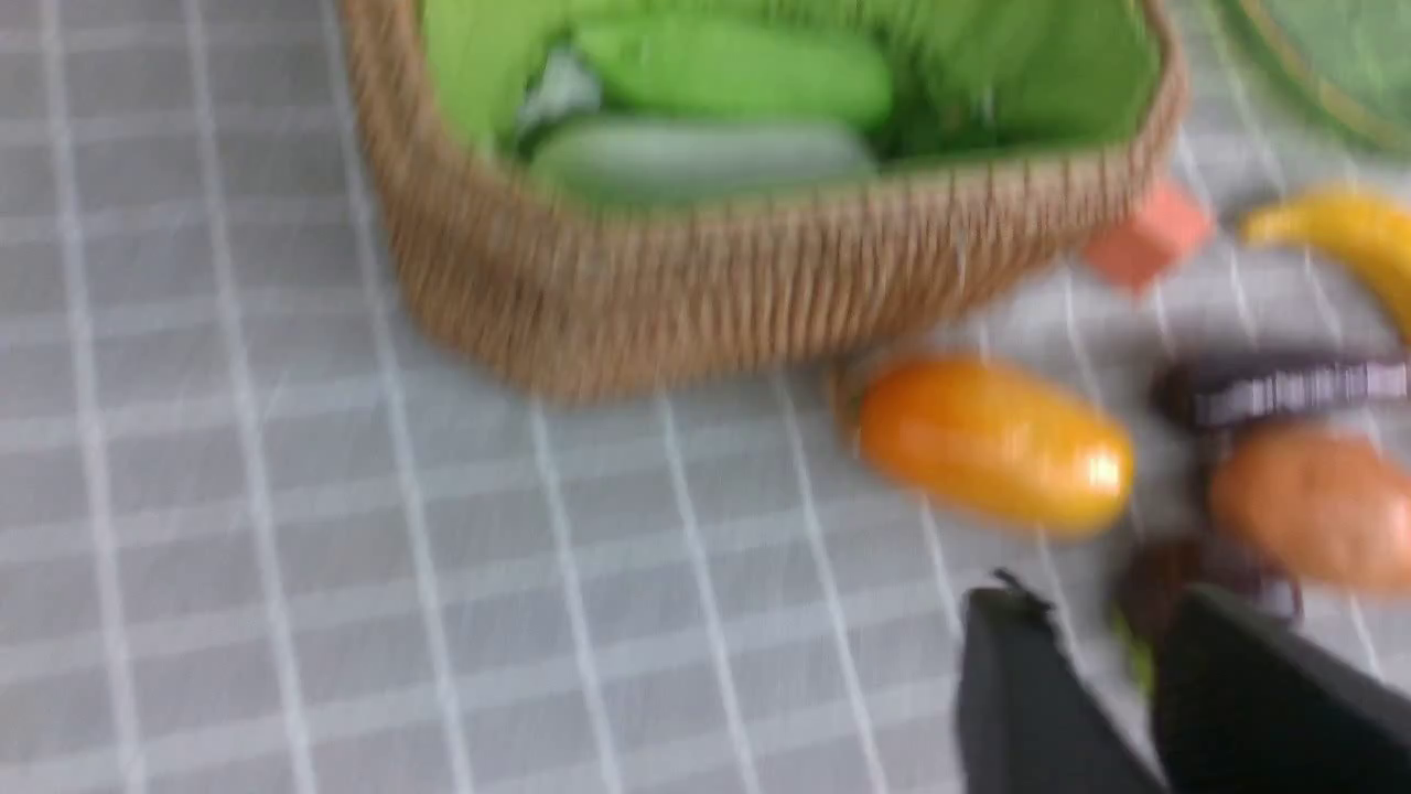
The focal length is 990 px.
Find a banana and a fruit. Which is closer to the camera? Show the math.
Banana: at (1345, 222), depth ≈ 47.6 cm
Fruit: at (972, 431), depth ≈ 35.0 cm
Compare the depths: 35.0 < 47.6
Answer: fruit
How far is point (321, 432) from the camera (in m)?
0.358
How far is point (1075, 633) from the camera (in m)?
0.413
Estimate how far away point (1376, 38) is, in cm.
56.9
